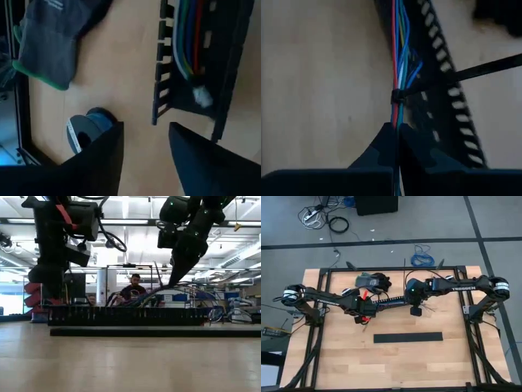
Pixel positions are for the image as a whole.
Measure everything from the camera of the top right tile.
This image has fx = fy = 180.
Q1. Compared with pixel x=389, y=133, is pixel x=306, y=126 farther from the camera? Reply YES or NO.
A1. YES.

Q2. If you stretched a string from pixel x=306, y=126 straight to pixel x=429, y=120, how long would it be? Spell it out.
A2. One hundred forty-two millimetres.

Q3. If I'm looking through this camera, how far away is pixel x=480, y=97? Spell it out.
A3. Two hundred twenty-one millimetres.

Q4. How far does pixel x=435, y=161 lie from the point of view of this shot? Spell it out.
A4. Sixty-two millimetres.

